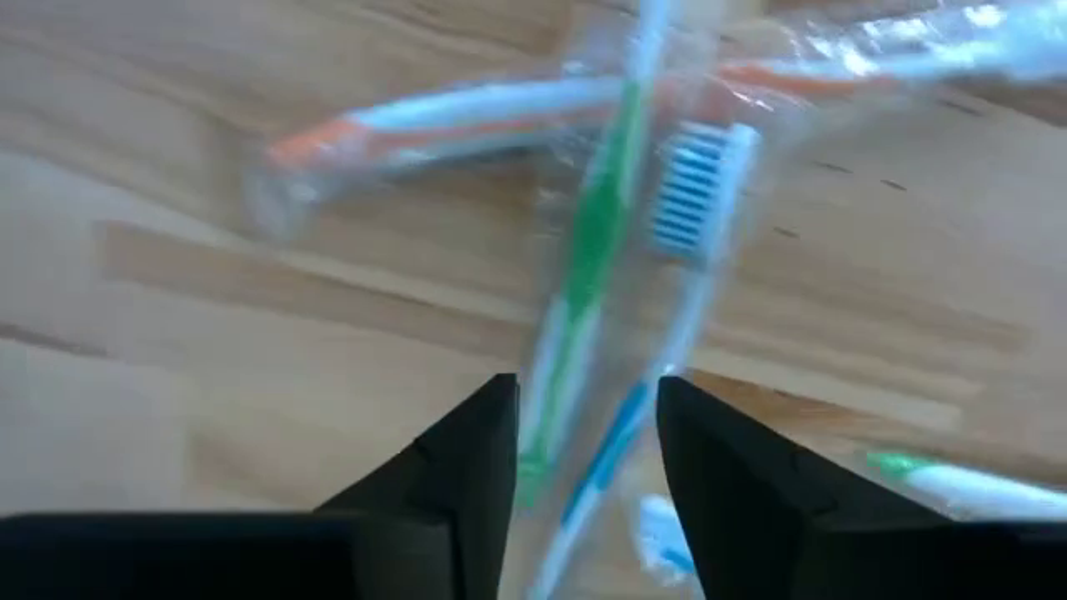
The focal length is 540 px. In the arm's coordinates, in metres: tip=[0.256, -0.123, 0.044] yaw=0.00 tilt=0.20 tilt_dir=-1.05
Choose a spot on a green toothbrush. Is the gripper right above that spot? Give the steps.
Green toothbrush: pixel (554, 384)
Spot straight below the gripper: (561, 305)
Error right in the picture ≈ -0.002 m
Error up in the picture ≈ -0.025 m
Picture right, in the arm's axes = (cos(yaw), sin(yaw)) = (cos(0.00), sin(0.00)) = (1.000, 0.000)
Picture up, in the arm's axes = (-sin(yaw), cos(yaw)) = (0.000, 1.000)
Move = error right * picture right + error up * picture up = -0.002 * (1.000, 0.000) + (-0.025) * (0.000, 1.000) = (-0.002, -0.025) m
Target = tip + move = (0.256, -0.123) + (-0.002, -0.025) = (0.254, -0.148) m
Distance to move = sqrt((-0.002)^2 + (-0.025)^2) = 0.025 m
Lined up (within 0.02 m)? 0.025 >= 0.02, so no
